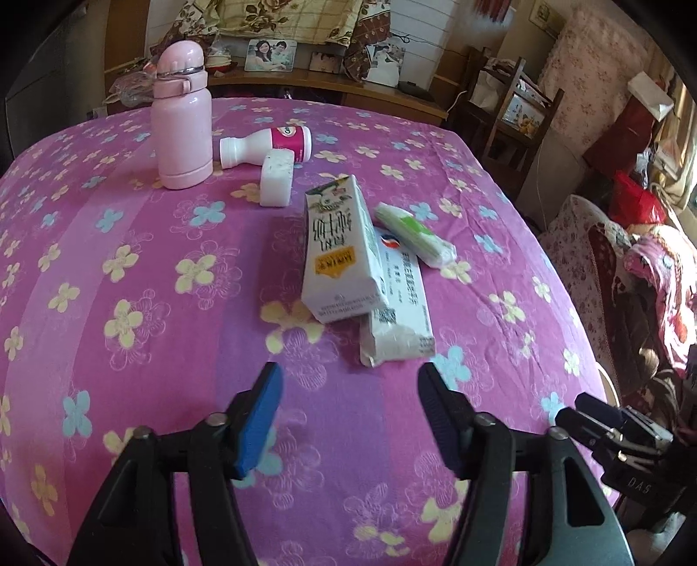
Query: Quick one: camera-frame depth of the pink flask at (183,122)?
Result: 18.0 centimetres
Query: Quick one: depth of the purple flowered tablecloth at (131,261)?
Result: 17.6 centimetres
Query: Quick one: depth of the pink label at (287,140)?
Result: 26.1 centimetres
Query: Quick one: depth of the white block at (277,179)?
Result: 22.3 centimetres
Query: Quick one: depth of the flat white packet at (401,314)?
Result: 18.3 centimetres
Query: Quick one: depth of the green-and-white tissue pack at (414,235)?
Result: 21.9 centimetres
